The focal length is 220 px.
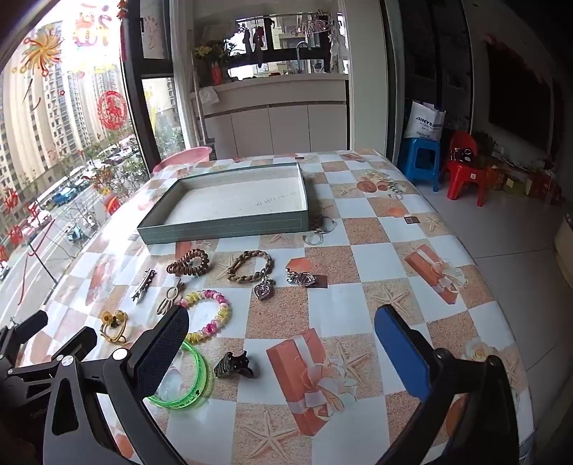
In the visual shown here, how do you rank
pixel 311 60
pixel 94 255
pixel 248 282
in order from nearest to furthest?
pixel 248 282, pixel 94 255, pixel 311 60

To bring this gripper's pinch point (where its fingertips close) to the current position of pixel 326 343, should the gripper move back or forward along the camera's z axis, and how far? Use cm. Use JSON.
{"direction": "forward", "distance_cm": 6.2}

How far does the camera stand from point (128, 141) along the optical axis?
0.987m

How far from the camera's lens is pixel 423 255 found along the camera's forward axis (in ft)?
0.843

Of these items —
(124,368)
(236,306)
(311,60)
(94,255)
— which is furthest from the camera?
(311,60)

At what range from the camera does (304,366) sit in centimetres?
17.5

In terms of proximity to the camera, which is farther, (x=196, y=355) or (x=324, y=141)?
(x=324, y=141)

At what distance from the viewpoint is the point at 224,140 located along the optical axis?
1556 millimetres

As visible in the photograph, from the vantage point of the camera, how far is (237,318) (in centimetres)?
22.2

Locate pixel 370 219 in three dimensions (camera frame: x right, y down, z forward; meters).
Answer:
(0.145, -0.040, 0.335)

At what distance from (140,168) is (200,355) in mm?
1398

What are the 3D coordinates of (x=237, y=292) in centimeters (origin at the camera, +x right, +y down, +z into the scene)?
(-5.0, 5.6, 25.1)

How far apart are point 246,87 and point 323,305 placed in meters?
1.607

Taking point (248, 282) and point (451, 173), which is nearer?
point (248, 282)

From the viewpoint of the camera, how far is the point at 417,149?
4.445ft

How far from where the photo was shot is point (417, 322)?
189 millimetres

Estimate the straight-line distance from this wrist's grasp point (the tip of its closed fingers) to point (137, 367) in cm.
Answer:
8.9

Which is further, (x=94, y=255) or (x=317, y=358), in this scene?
(x=94, y=255)

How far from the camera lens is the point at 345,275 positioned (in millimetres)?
254

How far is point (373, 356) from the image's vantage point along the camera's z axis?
172mm

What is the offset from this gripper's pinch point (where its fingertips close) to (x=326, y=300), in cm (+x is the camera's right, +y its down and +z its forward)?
(4.8, 2.4, 10.1)

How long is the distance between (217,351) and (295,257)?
15.3cm

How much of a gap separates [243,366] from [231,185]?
0.402m

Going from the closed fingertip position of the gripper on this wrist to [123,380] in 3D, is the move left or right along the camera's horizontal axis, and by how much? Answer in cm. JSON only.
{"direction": "left", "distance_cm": 5.2}

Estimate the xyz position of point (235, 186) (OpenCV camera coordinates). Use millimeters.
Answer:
(-99, -127, 468)

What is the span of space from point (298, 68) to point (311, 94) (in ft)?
2.097

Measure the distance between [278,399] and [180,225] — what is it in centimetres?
27.5
